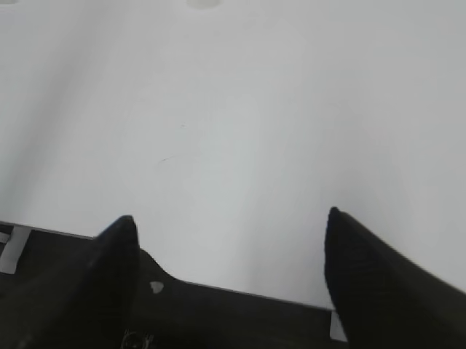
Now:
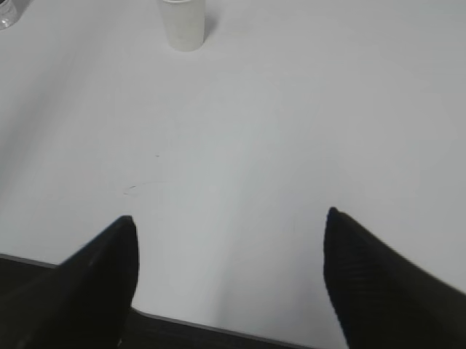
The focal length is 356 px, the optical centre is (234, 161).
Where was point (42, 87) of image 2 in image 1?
[67, 60]
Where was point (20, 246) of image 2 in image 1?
[66, 218]
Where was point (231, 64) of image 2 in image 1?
[252, 22]
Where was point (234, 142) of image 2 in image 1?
[258, 110]
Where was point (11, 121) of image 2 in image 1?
[42, 97]
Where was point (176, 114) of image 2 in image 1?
[199, 82]
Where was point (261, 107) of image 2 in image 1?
[284, 70]
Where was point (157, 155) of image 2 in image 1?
[183, 127]
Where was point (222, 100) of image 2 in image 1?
[244, 65]
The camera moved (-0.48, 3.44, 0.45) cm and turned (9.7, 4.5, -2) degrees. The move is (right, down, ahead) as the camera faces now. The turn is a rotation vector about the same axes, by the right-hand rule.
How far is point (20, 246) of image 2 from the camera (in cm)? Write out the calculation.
Match in image 1: (66, 218)
Lens distortion: small
With the camera's turn undone = (66, 218) rotated by (-9.7, -4.5, 2) degrees = (19, 279)
Parallax in y = 279 − 246 = 33 px
Pixels from centre = 279 − 161 = 118 px
Depth = (focal length × move down − pixels from centre × move ahead) / parallax = (356 × 3.44 − 118 × 0.45) / 33 = (1224.64 − 53.1) / 33 = 1171.54 / 33 = 35.5 cm
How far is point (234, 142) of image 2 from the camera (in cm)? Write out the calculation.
Match in image 1: (258, 110)
Lens distortion: small
With the camera's turn undone = (258, 110) rotated by (-9.7, -4.5, 2) degrees = (231, 171)
Parallax in y = 171 − 142 = 29 px
Pixels from centre = 171 − 161 = 10 px
Depth = (focal length × move down − pixels from centre × move ahead) / parallax = (356 × 3.44 − 10 × 0.45) / 29 = (1224.64 − 4.5) / 29 = 1220.14 / 29 = 42.1 cm
